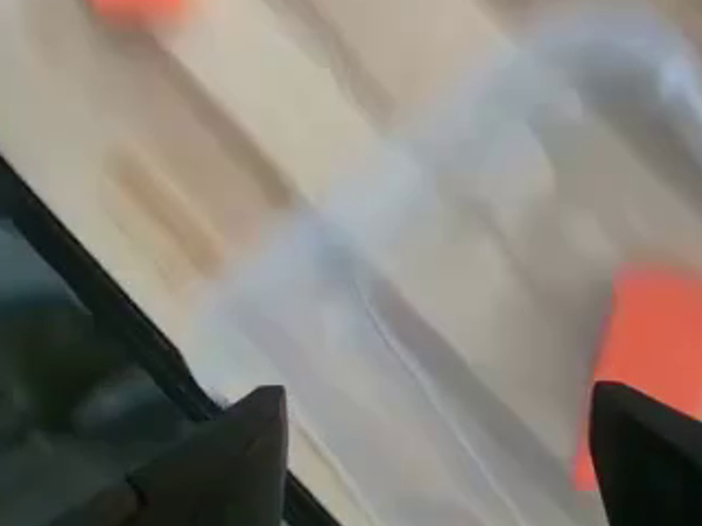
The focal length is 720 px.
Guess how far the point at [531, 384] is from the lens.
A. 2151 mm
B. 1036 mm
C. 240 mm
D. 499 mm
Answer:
C.
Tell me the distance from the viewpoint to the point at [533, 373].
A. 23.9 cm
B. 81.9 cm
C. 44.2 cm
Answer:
A.
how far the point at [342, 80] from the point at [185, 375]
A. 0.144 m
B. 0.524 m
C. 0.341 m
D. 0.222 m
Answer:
A.
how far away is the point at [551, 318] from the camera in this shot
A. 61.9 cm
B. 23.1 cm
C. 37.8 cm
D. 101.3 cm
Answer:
B.
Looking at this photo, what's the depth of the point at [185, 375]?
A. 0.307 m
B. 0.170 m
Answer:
A.
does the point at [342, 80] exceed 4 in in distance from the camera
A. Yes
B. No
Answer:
A.
